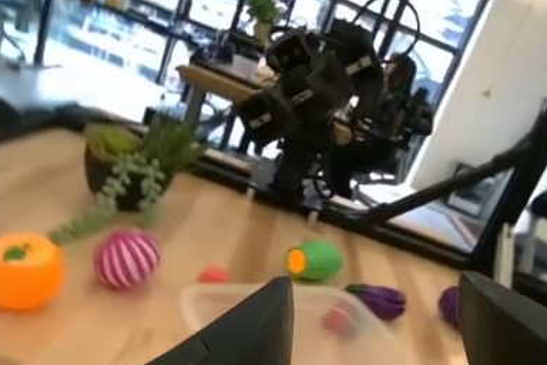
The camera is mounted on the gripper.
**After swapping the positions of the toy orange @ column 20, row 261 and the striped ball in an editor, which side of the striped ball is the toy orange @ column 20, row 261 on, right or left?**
right

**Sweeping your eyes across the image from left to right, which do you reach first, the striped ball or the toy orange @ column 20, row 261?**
the toy orange

